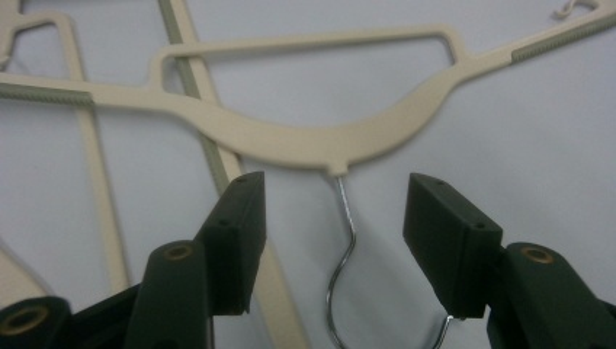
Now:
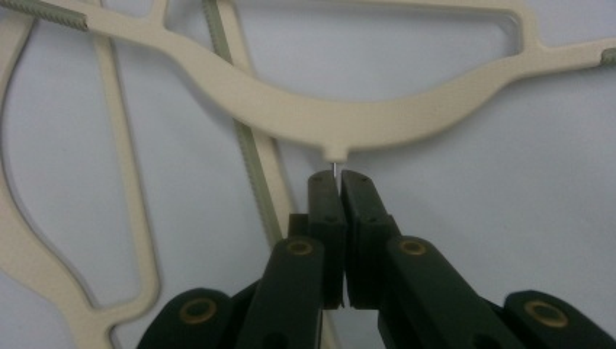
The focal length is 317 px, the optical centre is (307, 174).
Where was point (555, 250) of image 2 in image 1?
hidden
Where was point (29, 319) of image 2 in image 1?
out of view
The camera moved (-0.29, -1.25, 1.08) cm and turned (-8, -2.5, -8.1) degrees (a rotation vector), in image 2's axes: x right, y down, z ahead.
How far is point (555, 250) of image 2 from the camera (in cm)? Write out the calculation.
Same point in image 1: hidden, so can't triangulate
Depth ≈ 11.7 cm
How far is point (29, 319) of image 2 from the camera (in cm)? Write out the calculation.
Same point in image 1: out of view, so can't triangulate
Depth ≈ 11.9 cm
